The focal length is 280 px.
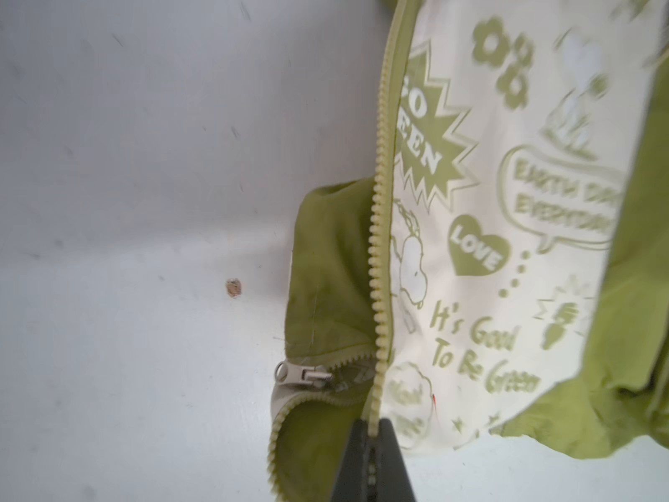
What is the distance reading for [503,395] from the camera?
0.447 ft

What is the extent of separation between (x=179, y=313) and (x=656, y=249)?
34.1 centimetres

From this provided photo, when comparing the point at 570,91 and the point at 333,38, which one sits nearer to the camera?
the point at 570,91

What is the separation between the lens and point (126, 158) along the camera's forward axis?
0.570 ft

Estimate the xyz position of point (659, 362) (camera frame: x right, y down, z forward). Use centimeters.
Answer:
(25.4, 8.1, 19.4)

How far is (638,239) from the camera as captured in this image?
0.187 m

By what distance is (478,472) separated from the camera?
24.4 cm

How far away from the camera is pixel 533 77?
129mm

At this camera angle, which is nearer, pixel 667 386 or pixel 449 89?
pixel 449 89

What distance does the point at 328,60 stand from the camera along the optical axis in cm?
18.6

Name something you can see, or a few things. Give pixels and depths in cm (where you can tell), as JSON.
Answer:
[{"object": "slider", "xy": [306, 375]}, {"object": "zipper teeth", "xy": [381, 243], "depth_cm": 11.9}]

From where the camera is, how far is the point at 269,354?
7.76 inches

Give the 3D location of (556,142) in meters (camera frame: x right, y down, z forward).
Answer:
(0.111, -0.051, 0.135)

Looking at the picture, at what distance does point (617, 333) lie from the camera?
20.4 centimetres

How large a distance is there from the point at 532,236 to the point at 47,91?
0.262 metres

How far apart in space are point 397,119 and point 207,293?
150 millimetres

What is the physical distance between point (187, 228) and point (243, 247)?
0.113 ft
